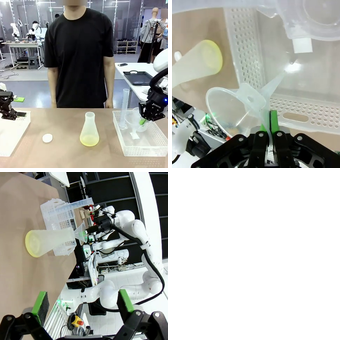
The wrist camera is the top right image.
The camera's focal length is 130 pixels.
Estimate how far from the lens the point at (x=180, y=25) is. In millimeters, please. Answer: 375 millimeters.
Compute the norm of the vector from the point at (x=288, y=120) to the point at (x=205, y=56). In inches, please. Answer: 9.6 inches.
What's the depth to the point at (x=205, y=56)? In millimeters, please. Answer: 296 millimeters.
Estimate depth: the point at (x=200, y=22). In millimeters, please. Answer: 321 millimeters.
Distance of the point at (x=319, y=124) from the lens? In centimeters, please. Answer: 20.7 centimeters.
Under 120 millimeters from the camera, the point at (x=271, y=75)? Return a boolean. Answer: False
